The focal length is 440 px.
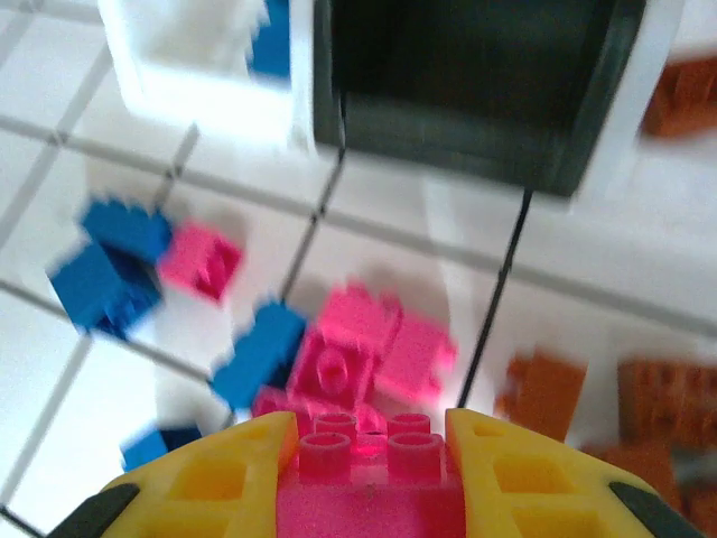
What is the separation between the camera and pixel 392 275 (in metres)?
0.220

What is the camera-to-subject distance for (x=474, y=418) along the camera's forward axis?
8.4cm

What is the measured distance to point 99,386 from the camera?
0.773ft

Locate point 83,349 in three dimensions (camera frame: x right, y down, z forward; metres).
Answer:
(-0.153, 0.042, 0.244)

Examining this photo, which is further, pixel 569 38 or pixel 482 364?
pixel 569 38

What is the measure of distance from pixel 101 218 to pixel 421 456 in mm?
221

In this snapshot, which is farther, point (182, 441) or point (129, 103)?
point (129, 103)

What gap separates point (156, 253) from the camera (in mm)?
223

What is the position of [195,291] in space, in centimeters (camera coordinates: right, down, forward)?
(-7.9, 0.9, 21.6)

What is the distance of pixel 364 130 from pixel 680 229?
0.491ft

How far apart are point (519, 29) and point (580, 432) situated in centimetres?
20.8

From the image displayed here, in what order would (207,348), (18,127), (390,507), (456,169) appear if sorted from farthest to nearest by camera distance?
1. (18,127)
2. (207,348)
3. (456,169)
4. (390,507)

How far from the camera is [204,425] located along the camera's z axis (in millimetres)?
217

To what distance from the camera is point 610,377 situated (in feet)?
0.611

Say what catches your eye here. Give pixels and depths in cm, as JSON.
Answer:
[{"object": "pink brick", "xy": [370, 480], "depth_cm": 7.4}, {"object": "black bin", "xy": [471, 79], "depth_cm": 23.8}]

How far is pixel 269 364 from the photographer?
0.187 meters

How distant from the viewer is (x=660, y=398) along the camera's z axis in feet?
0.532

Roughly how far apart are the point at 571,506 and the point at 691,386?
0.142 meters
